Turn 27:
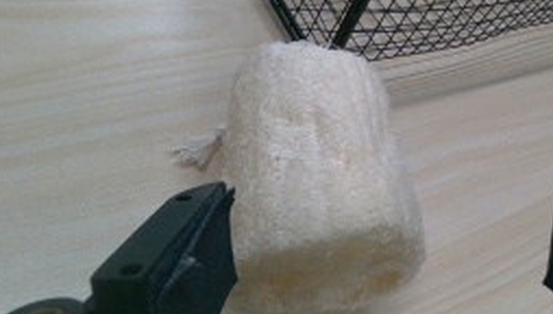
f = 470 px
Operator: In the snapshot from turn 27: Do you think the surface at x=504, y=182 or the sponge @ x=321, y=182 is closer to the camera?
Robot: When the surface at x=504, y=182 and the sponge @ x=321, y=182 are compared by distance to the camera, the closer is the sponge @ x=321, y=182.
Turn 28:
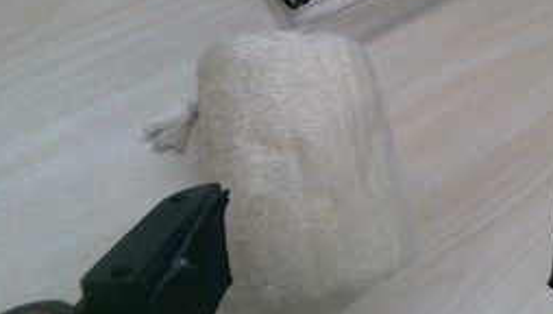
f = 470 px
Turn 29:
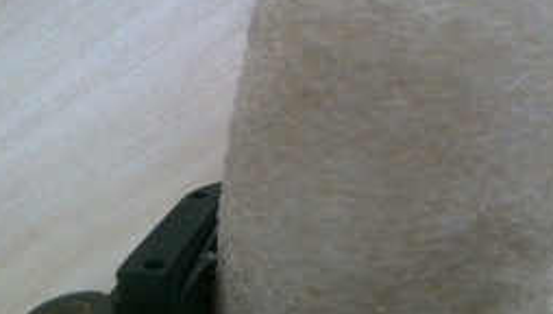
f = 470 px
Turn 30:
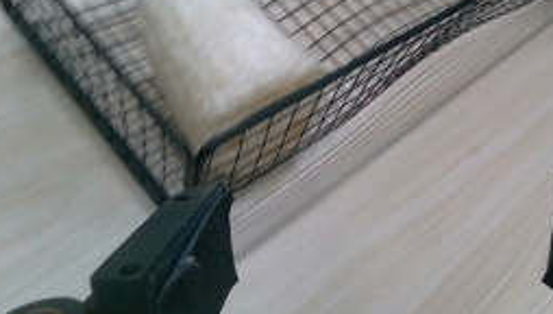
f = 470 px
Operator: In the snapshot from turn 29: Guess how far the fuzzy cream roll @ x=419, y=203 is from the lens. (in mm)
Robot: Judging by eye, the fuzzy cream roll @ x=419, y=203 is 59 mm from the camera.
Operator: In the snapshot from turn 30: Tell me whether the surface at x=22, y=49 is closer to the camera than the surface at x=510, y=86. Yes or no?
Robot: Yes
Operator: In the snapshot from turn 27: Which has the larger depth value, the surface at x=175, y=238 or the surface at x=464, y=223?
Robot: Measured from the camera, the farther of the surface at x=175, y=238 and the surface at x=464, y=223 is the surface at x=464, y=223.
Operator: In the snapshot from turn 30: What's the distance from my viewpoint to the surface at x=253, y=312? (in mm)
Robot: The surface at x=253, y=312 appears at a camera distance of 214 mm.
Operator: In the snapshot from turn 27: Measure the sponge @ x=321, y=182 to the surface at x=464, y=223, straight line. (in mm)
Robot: As the crow flies, the sponge @ x=321, y=182 to the surface at x=464, y=223 is 116 mm.
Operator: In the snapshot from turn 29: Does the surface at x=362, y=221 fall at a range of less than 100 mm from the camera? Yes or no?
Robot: Yes
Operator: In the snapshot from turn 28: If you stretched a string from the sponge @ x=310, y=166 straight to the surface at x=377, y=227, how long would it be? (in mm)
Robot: The Euclidean distance from the sponge @ x=310, y=166 to the surface at x=377, y=227 measures 25 mm.
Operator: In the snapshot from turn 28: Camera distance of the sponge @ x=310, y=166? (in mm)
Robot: The distance between the camera and the sponge @ x=310, y=166 comes out to 129 mm.
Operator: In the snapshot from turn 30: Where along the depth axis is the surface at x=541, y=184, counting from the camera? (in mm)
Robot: Looking through the camera, the surface at x=541, y=184 is about 286 mm away.
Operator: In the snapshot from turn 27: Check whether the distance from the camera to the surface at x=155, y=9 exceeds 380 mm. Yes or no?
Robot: No
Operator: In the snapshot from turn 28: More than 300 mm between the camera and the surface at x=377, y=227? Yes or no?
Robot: No
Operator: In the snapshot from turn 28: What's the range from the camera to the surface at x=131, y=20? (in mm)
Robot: From where the picture was taken, the surface at x=131, y=20 is about 188 mm away.
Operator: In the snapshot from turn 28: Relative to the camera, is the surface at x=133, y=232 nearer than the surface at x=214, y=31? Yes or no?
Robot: Yes
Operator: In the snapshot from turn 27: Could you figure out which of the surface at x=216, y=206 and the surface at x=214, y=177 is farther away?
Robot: Of the two, the surface at x=216, y=206 and the surface at x=214, y=177, the farther is the surface at x=214, y=177.
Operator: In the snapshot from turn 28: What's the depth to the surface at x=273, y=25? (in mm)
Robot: The depth at the surface at x=273, y=25 is 202 mm.
